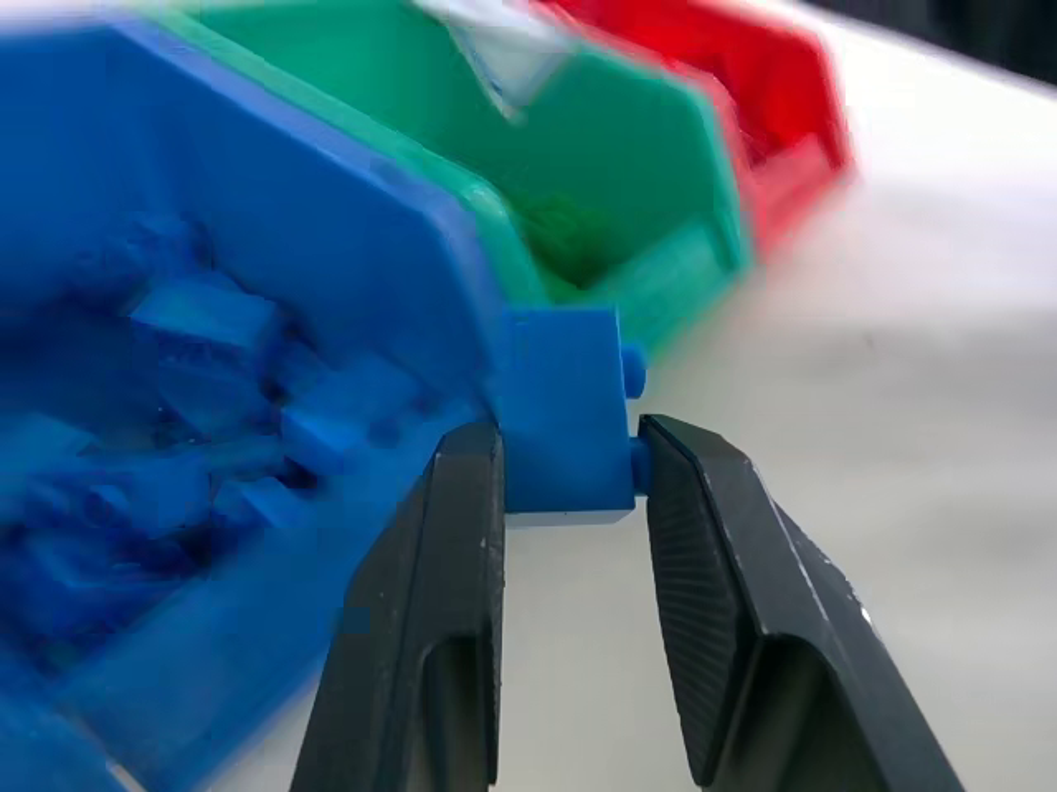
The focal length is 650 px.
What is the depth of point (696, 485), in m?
0.07
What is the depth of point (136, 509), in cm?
14.5
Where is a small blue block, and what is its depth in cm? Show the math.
Pixel: (565, 436)
Edges: (498, 415), (625, 406)
Span in the image = sqrt((625 - 498)^2 + (415 - 406)^2) = 127 px
Real span ≈ 1.9 cm
Distance = focal length * real span / span in the image = 650 * 1.9 / 127 = 9.7 cm
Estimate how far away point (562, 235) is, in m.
0.23
